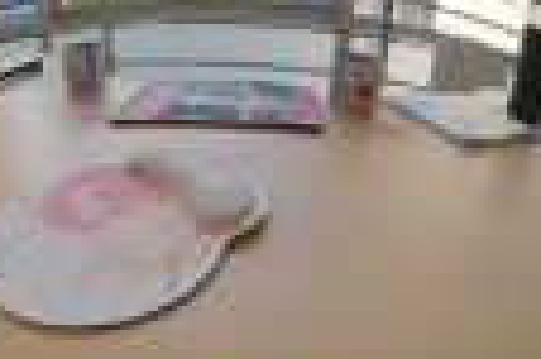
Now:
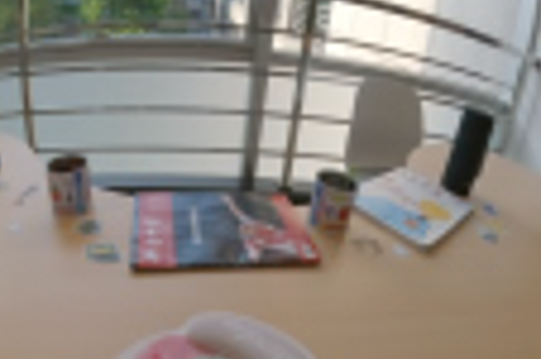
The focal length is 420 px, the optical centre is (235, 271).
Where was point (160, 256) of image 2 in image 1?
[142, 113]
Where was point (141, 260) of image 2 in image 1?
[121, 116]
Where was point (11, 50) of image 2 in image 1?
[97, 4]
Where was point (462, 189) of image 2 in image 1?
[529, 118]
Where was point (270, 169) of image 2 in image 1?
hidden
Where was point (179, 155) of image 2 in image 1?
hidden
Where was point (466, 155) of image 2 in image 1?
[530, 76]
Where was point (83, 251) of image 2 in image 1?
[77, 114]
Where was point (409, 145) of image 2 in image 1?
hidden
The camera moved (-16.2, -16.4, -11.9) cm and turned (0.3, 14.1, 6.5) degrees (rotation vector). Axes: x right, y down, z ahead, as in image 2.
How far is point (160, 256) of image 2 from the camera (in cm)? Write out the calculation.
In image 1: (142, 113)
Lens distortion: too large to triangulate
Estimated depth ≈ 59.7 cm
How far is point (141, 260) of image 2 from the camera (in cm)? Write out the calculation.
In image 1: (121, 116)
Lens distortion: too large to triangulate
Estimated depth ≈ 58.7 cm
